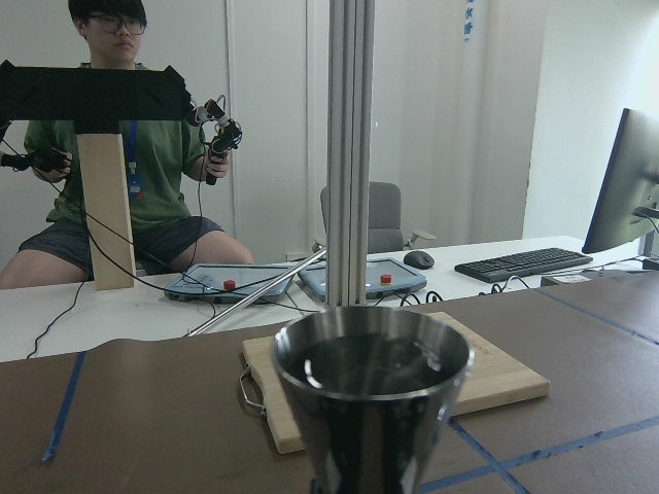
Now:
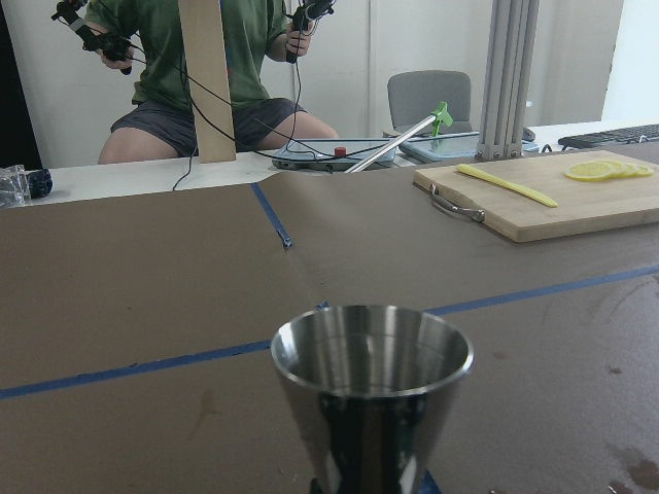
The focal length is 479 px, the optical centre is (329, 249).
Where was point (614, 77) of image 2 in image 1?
[531, 192]
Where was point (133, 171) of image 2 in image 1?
[21, 300]
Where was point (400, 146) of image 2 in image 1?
[297, 275]
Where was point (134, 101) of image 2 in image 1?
[48, 219]
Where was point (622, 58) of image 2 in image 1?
[537, 175]
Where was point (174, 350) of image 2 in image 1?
out of view
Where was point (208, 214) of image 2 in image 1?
[3, 402]
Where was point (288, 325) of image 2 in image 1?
out of view
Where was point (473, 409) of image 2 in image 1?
out of view
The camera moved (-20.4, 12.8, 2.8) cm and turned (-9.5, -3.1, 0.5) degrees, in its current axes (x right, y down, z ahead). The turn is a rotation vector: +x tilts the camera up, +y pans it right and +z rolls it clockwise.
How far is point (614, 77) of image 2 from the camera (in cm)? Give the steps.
Same point in image 1: (531, 192)
Lens distortion: small
Without the rotation = (531, 192) rotated by (9.5, 3.1, -0.5) degrees = (569, 104)
Parallax in x = 569 - 614 = -45 px
Pixels from centre = 569 - 329 = 240 px
Depth = (focal length * move right - pixels from centre * move ahead) / parallax = (479 * (-20.4) - 240 * 2.8) / (-45) = (-9771.6 - 672) / (-45) = -10443.6 / (-45) = 232.1 cm
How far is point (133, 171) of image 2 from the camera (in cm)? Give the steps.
Same point in image 1: (21, 300)
Lens distortion: small
Without the rotation = (21, 300) rotated by (9.5, 3.1, -0.5) degrees = (58, 222)
Parallax in x = 58 - 133 = -75 px
Pixels from centre = 58 - 329 = -271 px
Depth = (focal length * move right - pixels from centre * move ahead) / parallax = (479 * (-20.4) - (-271) * 2.8) / (-75) = (-9771.6 - (-758.8)) / (-75) = -9012.8 / (-75) = 120.2 cm
